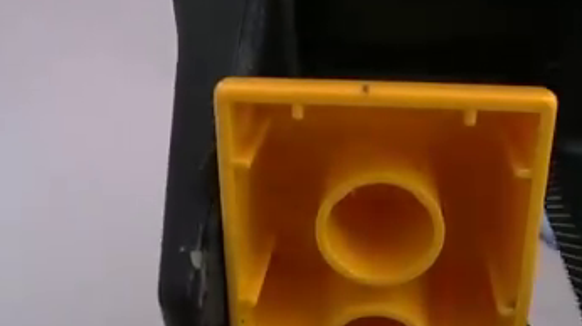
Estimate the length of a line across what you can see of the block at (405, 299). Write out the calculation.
Actual span ≈ 3.2 cm
Endpoints: (227, 299), (530, 299)
Span in pixels = 530 - 227 = 303 px
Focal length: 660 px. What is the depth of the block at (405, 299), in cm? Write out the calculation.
Depth = focal length · actual span / span in pixels = 660 · 3.2 / 303 = 7.0 cm
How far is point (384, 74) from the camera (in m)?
0.14
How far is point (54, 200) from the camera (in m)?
0.41
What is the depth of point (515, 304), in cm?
7.0
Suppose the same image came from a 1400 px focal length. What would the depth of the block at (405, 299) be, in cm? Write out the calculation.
Depth = focal length · actual span / span in pixels = 1400 · 3.2 / 303 = 14.8 cm
